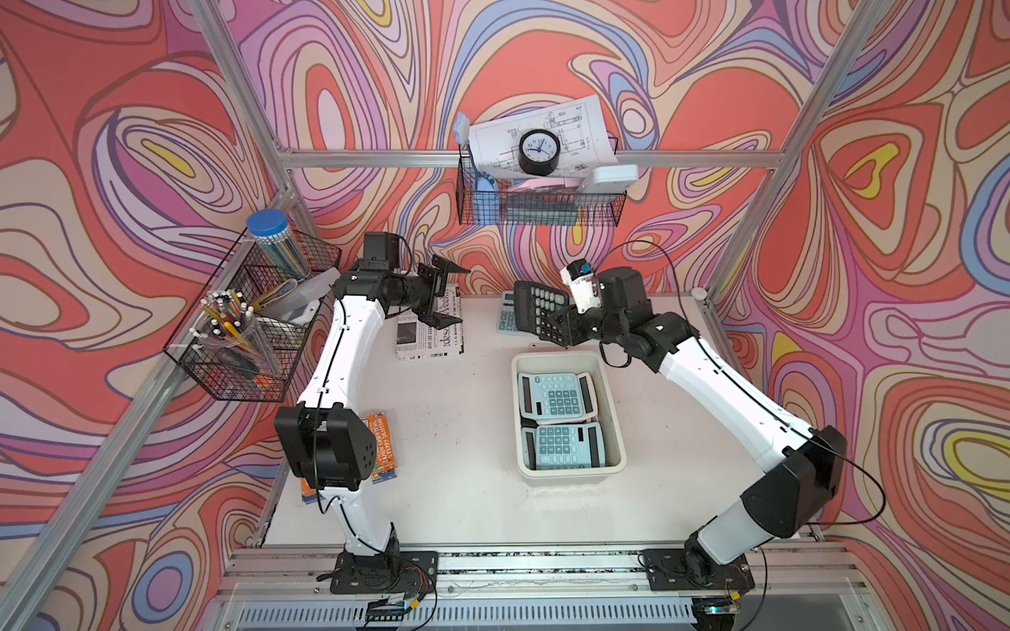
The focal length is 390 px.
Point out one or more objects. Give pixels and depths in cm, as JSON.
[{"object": "clear cup of pens", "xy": [228, 327], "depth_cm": 57.3}, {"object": "black wire side basket", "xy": [245, 337], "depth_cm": 62.6}, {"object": "blue lid pencil jar", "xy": [287, 256], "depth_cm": 75.1}]
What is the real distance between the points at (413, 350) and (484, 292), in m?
0.333
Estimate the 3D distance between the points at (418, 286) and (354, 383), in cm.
25.4
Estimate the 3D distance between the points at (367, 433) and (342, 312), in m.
0.174
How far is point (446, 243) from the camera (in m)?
1.114
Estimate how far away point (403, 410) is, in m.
0.979
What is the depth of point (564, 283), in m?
0.709
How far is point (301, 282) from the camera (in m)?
0.787
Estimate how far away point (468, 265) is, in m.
1.172
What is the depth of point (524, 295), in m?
0.820
